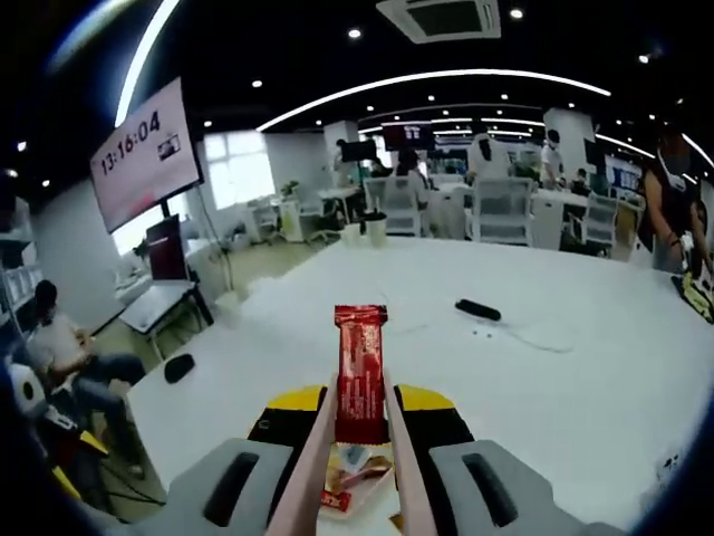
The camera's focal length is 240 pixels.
the spot at (x=553, y=236) z distance from camera = 75.5 in
deeper object, the spot at (x=413, y=257) vs the spot at (x=431, y=362) = the spot at (x=413, y=257)
greater camera distance (the spot at (x=240, y=284), the spot at (x=244, y=395)) = the spot at (x=240, y=284)
the spot at (x=482, y=283) depth from viewpoint = 24.5 in
